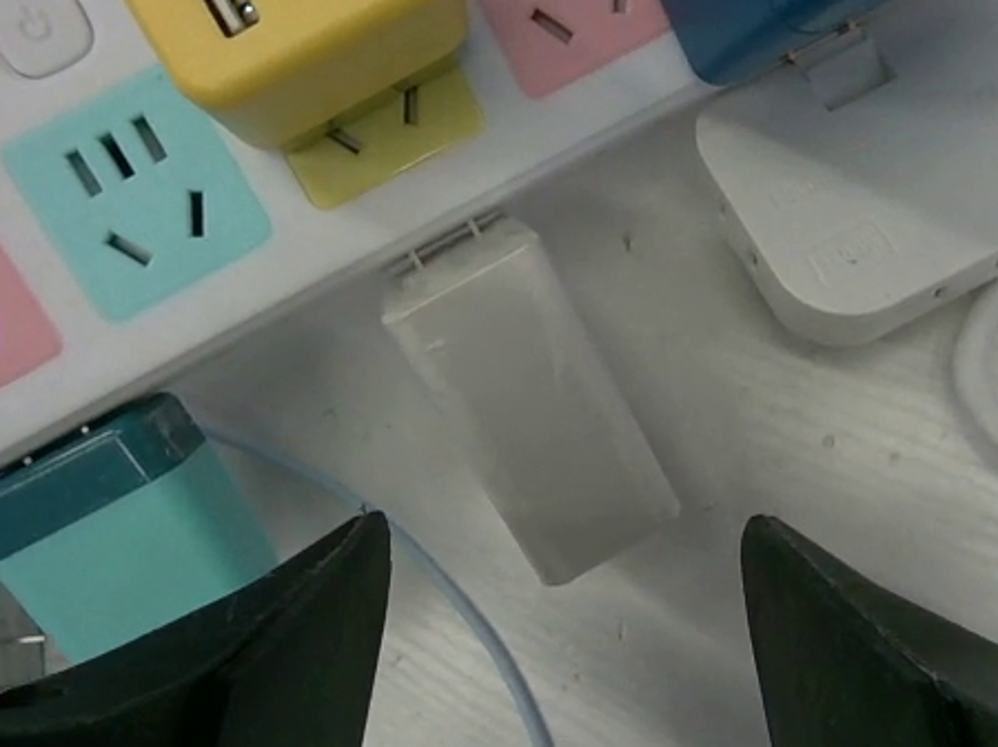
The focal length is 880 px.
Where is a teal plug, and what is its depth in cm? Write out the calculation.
Position in the image: (111, 530)
Endpoints: (11, 592), (228, 472)
Apparent span = √((228 - 11)² + (592 - 472)²) = 248 px
Real span ≈ 4.4 cm
Distance = focal length × real span / apparent span = 880 × 4.4 / 248 = 15.6 cm
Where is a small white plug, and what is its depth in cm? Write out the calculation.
Position in the image: (533, 408)
Endpoints: (446, 254), (620, 548)
Apparent span = √((620 - 446)² + (548 - 254)²) = 342 px
Real span ≈ 6.0 cm
Distance = focal length × real span / apparent span = 880 × 6.0 / 342 = 15.4 cm
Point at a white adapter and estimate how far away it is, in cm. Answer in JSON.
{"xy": [899, 176], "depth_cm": 15.7}
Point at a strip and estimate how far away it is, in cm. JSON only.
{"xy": [45, 253], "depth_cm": 14.4}
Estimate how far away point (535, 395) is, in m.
0.147
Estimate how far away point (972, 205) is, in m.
0.154
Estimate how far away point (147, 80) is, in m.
0.140
